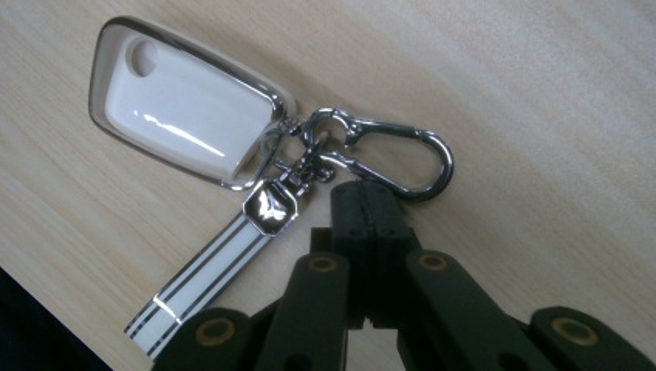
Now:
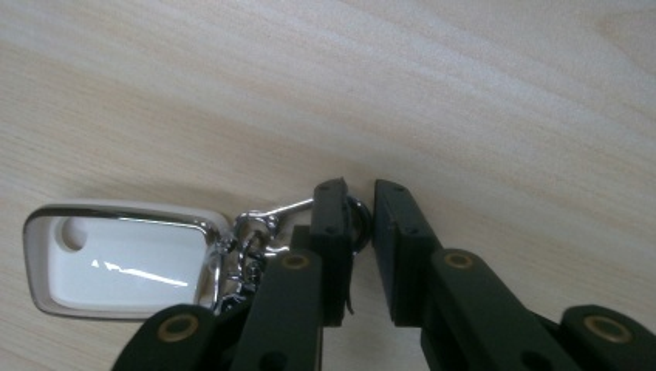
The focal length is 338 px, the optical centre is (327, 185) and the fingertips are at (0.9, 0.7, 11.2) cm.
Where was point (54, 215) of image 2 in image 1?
[135, 30]
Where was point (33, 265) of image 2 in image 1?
[98, 72]
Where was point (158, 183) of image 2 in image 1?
[226, 33]
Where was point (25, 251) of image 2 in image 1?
[95, 54]
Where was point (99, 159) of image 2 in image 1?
out of view
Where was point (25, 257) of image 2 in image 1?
[94, 60]
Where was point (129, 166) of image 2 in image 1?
[202, 5]
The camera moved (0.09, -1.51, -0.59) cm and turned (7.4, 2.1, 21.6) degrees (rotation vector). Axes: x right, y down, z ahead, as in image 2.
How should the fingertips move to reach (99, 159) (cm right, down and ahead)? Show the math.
In image 1: out of view, so can't triangulate
Depth by eye ~ 12.5 cm
Right of the camera = (x - centre x) * depth / focal length = (99 - 327) * 12.5 / 338 = -8.4 cm
Down from the camera = (y - centre y) * depth / focal length = (159 - 185) * 12.5 / 338 = -1.0 cm
Offset = (right, down, depth) - fingertips = (-8.4, -1.0, 12.5) - (0.9, 0.7, 11.2) = (-9.3, -1.7, 1.3) cm
Between the fingers? no
